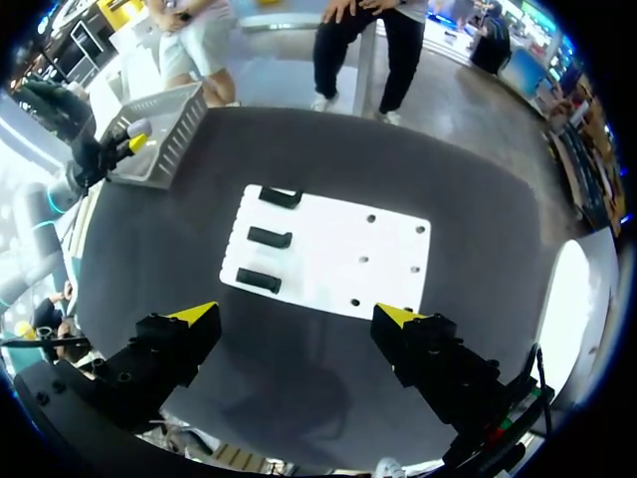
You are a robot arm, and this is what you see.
(1) Does the board near <338, 254> have a width larger than 10 in? True or false?
Solution: False.
(2) please estimate depth for the board near <338, 254>
I need it in inches. No need to be exact.
Solution: 11 in.
